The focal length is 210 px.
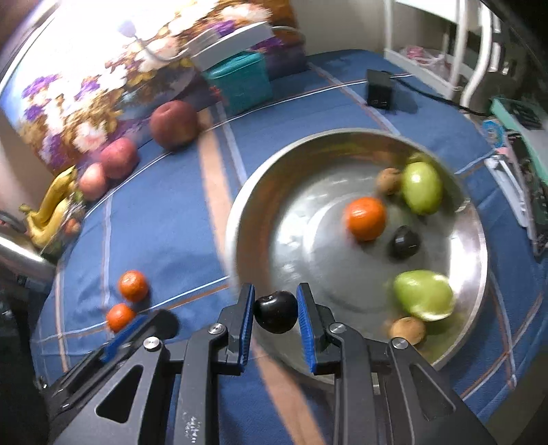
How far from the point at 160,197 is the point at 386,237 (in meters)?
0.274

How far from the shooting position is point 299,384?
5.62 inches

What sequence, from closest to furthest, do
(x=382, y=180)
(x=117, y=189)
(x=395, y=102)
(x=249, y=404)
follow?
(x=249, y=404), (x=382, y=180), (x=395, y=102), (x=117, y=189)

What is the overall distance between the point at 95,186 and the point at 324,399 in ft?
1.517

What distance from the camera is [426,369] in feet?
0.158

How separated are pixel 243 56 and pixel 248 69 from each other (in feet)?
0.077

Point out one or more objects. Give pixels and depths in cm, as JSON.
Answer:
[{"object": "steel bowl", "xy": [239, 219], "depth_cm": 17.4}, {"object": "dark plum", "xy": [275, 312], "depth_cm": 11.4}]

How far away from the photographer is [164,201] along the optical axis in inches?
9.76

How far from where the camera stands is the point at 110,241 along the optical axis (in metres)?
0.253

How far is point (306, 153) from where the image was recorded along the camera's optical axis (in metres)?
0.196

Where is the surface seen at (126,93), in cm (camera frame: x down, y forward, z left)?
(-25.0, 23.8, 25.8)

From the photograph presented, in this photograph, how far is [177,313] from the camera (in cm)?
18.9

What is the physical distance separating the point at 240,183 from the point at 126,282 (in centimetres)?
17.1

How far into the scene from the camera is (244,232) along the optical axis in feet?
0.577

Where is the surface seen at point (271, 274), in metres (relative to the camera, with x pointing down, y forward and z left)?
(0.034, 0.181, 0.002)

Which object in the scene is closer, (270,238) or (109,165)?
(270,238)

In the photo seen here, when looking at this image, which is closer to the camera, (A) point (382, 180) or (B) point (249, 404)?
(B) point (249, 404)

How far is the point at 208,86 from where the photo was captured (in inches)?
11.48
